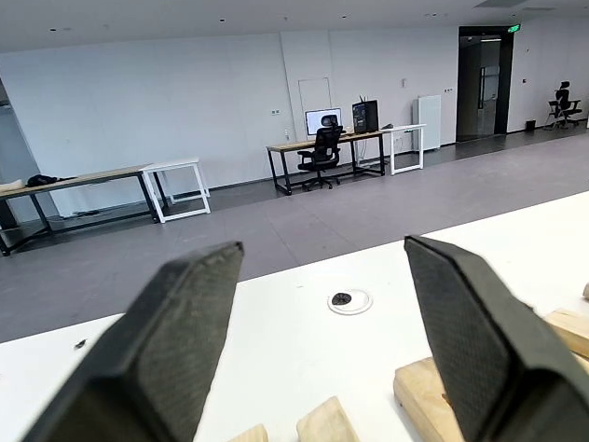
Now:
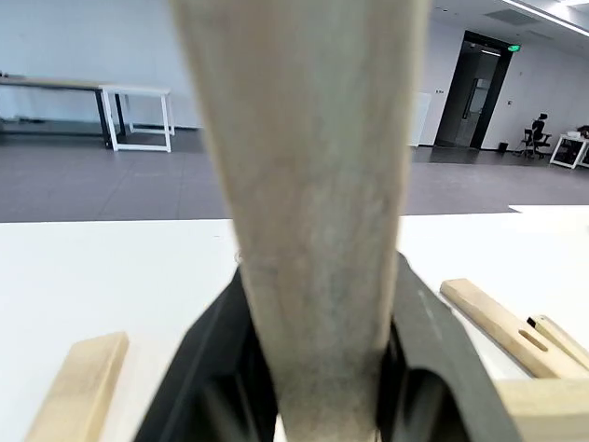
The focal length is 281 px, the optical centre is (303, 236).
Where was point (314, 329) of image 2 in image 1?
out of view
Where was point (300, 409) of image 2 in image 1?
out of view
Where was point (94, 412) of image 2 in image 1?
out of view
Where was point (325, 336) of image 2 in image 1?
out of view
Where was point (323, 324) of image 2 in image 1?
out of view
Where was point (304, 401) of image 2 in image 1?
out of view
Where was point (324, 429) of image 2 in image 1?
out of view
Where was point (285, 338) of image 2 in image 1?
out of view
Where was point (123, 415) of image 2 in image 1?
out of view
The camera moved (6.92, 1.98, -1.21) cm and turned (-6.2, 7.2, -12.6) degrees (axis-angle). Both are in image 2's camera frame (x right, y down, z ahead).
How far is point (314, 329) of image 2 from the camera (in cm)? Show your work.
Match in image 1: out of view, so can't triangulate
Estimated depth ≈ 5.5 cm
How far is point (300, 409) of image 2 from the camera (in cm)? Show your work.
Match in image 1: out of view, so can't triangulate
Estimated depth ≈ 6.4 cm
